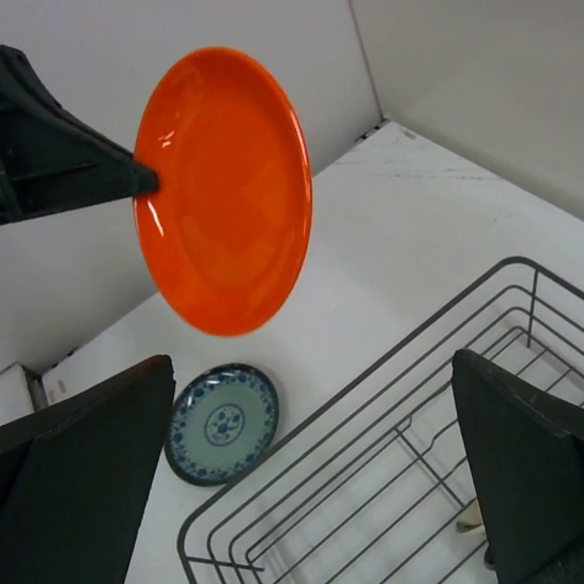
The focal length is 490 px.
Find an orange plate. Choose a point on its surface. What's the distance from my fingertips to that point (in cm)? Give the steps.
Where the fingertips would meet: pixel (312, 363), depth ≈ 14.9 cm
Orange plate: pixel (224, 229), depth ≈ 27.2 cm
Forward = object depth − fingertip depth = 27.2 − 14.9 = 12.3 cm
Right of the fingertips ≈ -5.4 cm
Down from the fingertips ≈ -5.9 cm
Distance = √(forward² + right² + down²) = √(12.3² + (-5.4)² + (-5.9)²) = 14.7 cm
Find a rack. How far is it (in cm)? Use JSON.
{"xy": [350, 505], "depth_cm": 48.8}
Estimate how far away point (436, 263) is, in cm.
62.8
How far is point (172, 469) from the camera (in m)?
0.57
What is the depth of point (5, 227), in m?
0.64
